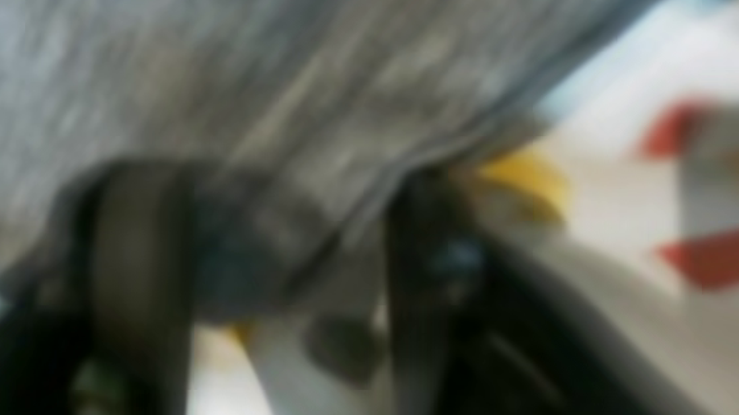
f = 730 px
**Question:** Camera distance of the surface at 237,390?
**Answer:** 13.1cm

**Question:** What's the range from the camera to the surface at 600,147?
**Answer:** 9.6cm

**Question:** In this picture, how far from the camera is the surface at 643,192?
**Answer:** 9.5cm

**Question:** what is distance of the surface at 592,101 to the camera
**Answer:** 9.5cm

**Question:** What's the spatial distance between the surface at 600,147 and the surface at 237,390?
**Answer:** 7.6cm

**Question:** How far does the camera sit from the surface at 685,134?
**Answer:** 9.8cm

